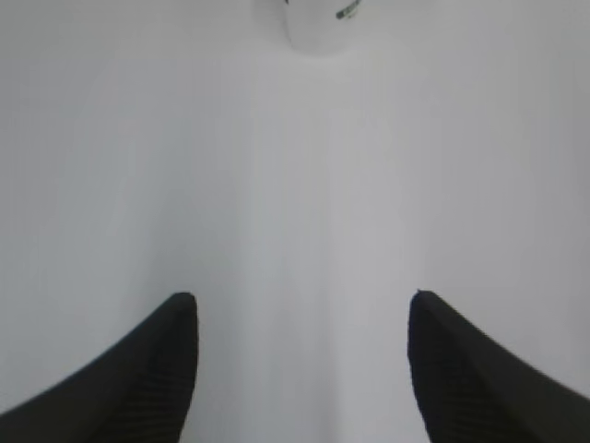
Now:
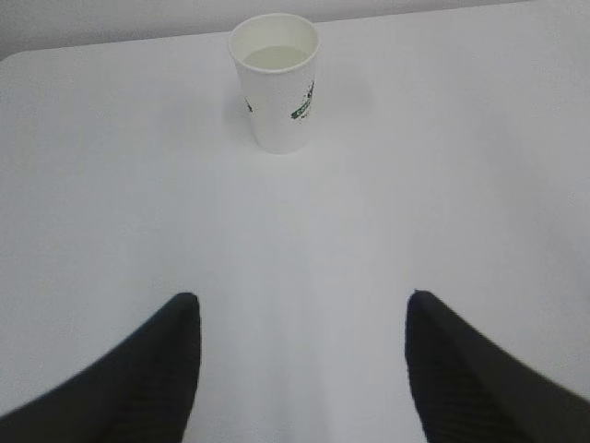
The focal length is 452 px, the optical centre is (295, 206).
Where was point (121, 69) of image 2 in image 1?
out of view
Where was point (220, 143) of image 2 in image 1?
[246, 38]
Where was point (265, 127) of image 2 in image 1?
[301, 26]
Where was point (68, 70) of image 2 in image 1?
out of view
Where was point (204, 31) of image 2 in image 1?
out of view
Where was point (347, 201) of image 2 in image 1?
[390, 128]
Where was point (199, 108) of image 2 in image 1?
out of view
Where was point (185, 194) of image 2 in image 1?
[203, 102]
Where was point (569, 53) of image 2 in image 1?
out of view
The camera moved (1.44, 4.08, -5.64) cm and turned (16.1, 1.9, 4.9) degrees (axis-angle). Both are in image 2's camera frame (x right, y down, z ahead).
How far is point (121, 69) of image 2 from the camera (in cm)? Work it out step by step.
In image 1: out of view, so can't triangulate
Estimated depth ≈ 57.5 cm
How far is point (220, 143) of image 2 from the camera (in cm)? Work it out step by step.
In image 1: (246, 38)
Lens distortion: small
With the camera's turn undone = (246, 38) rotated by (-16.1, -1.9, -4.9) degrees = (226, 177)
Disparity in y = 177 - 143 = 34 px
Pixels from centre = 177 - 206 = -29 px
Depth = (focal length · move down - pixels from centre · move ahead) / disparity = (452 · 4.08 - (-29) · (-5.64)) / 34 = (1844.16 - 163.56) / 34 = 1680.6 / 34 = 49.4 cm
